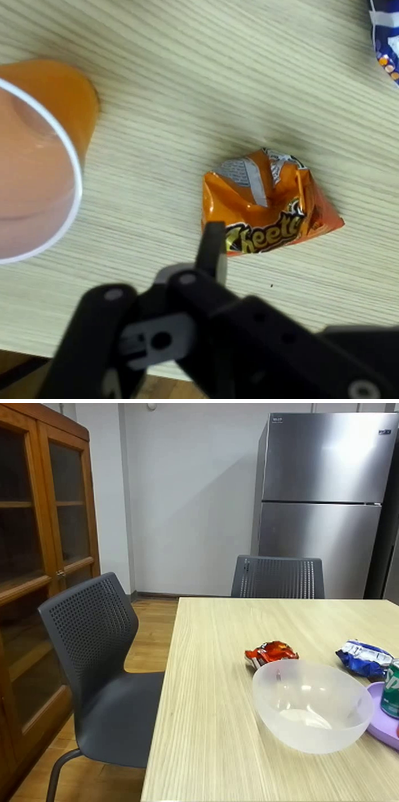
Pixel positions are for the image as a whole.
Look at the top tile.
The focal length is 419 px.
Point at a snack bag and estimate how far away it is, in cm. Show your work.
Position in the image: (278, 205)
Edge pixels: (201, 223), (316, 183)
Apparent span = √((316 − 201)² + (223 − 183)²) = 122 px
Physical span ≈ 7.9 cm
Distance from the camera = focal length × physical span ÷ apparent span = 419 × 7.9 ÷ 122 = 27.1 cm
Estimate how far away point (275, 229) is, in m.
0.257
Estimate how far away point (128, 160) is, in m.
0.303
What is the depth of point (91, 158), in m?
0.299
